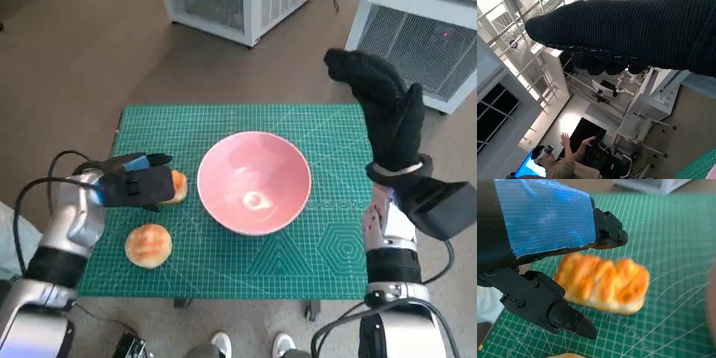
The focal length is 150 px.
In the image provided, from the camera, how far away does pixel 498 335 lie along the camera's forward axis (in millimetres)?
185

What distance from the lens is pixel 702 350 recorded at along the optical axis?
0.141 meters

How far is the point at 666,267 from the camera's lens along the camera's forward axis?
197 millimetres

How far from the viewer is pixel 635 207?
279 millimetres

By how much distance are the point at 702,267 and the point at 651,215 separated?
12.4 cm

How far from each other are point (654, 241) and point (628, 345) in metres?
0.153

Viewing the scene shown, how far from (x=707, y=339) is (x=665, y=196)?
25.5cm

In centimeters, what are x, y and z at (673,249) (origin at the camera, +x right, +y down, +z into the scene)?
(11.3, -2.9, 21.1)

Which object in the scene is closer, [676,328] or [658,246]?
[676,328]

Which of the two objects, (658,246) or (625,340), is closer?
(625,340)

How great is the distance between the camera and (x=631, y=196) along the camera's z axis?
0.993ft

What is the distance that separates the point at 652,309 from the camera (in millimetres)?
170

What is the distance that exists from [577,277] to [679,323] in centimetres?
12.0

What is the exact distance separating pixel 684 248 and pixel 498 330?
0.278m

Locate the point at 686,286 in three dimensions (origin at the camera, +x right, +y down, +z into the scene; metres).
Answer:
(0.111, 0.021, 0.178)

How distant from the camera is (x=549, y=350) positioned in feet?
0.539

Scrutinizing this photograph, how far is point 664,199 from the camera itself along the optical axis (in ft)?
0.913

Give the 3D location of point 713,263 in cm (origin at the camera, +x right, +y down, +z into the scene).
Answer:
(15.2, -0.8, 18.8)

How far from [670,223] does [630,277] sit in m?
0.155

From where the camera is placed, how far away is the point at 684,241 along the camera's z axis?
216mm
